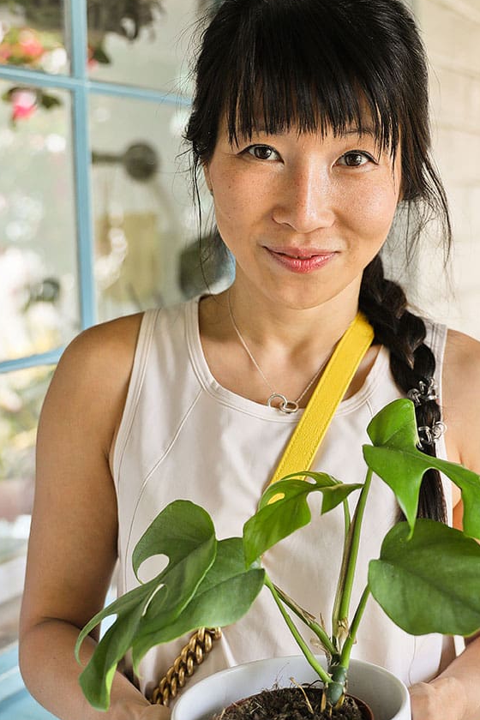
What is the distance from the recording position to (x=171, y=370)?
3.73ft

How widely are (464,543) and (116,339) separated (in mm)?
527

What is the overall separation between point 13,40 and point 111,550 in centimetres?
129

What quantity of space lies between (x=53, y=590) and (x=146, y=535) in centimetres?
39

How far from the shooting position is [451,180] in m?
2.52

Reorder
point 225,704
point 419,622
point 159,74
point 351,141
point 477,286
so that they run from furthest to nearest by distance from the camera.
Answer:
point 477,286 > point 159,74 > point 351,141 > point 225,704 > point 419,622

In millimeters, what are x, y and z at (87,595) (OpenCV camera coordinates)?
(-159, 245, 1157)

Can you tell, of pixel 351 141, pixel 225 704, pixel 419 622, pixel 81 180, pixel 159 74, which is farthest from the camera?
pixel 159 74

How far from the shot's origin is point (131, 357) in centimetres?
115

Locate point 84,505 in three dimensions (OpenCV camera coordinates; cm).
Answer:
(-16, 15, 114)

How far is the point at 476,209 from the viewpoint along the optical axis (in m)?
2.67

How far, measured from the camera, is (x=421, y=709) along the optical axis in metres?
0.88

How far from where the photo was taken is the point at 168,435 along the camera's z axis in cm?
111

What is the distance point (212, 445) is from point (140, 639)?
0.41 metres

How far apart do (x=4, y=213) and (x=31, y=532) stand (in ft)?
5.44

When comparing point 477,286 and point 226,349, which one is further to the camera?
point 477,286

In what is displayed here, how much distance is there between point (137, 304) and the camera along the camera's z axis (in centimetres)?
226

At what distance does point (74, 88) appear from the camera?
1.72m

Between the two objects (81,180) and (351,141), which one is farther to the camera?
(81,180)

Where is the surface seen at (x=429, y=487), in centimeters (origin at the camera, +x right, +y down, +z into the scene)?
(18, 12, 107)

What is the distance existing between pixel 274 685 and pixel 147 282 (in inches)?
58.3

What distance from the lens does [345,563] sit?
0.87m

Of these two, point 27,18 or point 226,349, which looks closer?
point 226,349
